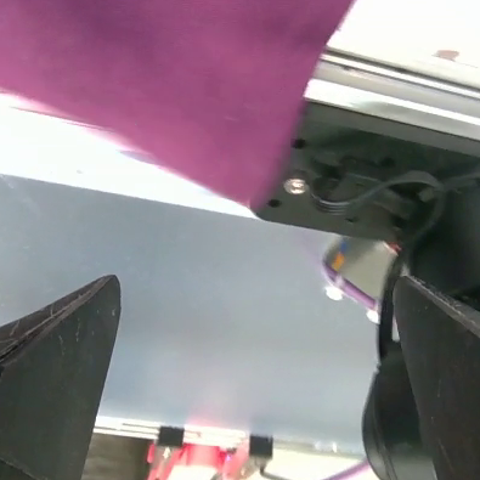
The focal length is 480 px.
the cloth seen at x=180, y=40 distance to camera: 17 centimeters
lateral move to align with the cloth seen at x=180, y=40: 3 centimeters left
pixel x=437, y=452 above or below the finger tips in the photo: below
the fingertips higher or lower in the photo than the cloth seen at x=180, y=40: lower
